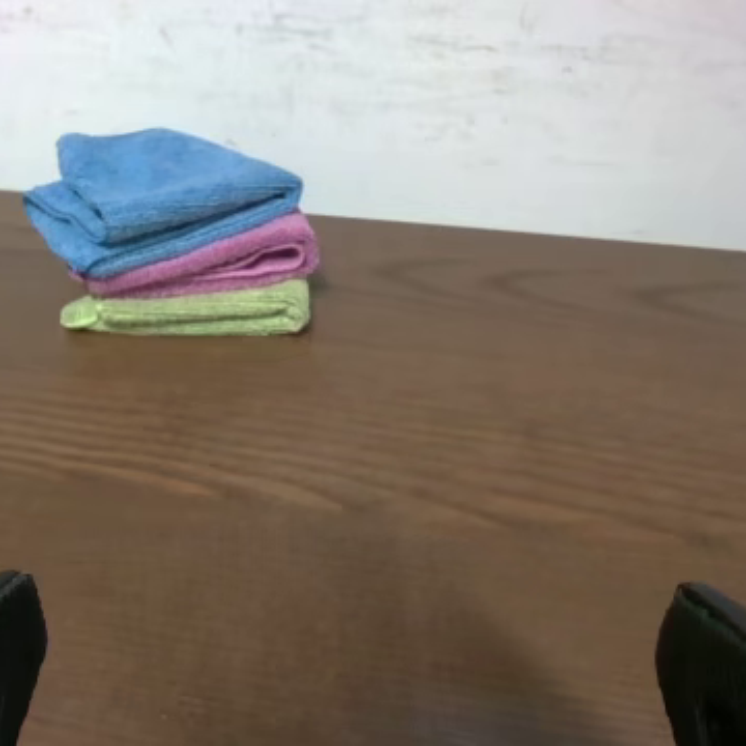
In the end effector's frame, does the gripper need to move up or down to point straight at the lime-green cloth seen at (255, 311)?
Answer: down
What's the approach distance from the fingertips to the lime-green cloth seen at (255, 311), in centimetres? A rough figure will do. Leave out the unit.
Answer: 33
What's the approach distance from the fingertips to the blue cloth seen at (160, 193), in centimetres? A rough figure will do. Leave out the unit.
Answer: 35
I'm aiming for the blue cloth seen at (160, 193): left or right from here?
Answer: left
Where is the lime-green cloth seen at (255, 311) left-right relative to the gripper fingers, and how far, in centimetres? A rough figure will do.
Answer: 6 to the left
